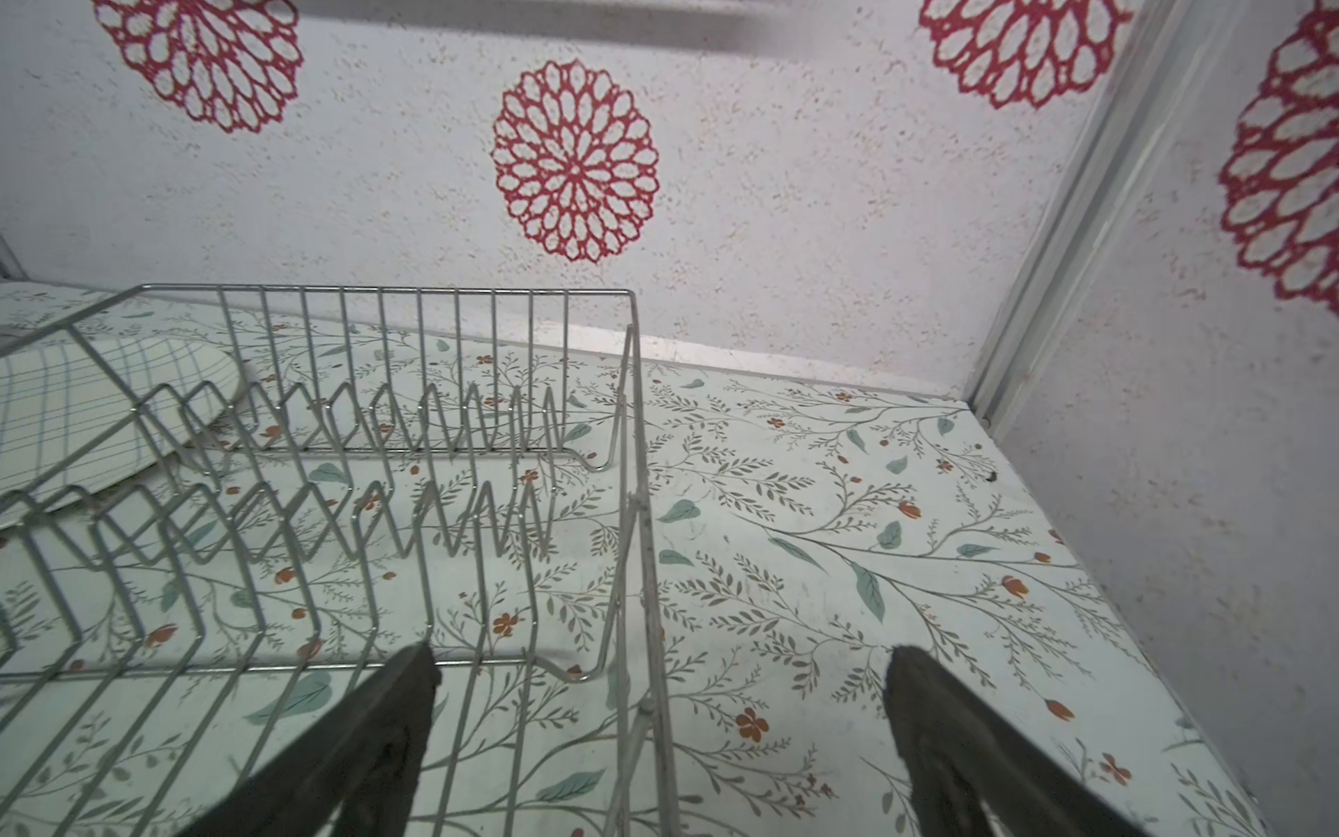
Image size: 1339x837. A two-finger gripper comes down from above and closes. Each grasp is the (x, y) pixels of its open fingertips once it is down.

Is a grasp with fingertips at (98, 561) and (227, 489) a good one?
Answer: No

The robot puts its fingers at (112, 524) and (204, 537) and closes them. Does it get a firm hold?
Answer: Yes

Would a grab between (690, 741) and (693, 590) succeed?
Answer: No

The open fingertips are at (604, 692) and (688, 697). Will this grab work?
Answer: No

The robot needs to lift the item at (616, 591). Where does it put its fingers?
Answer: [[591, 708], [626, 569]]

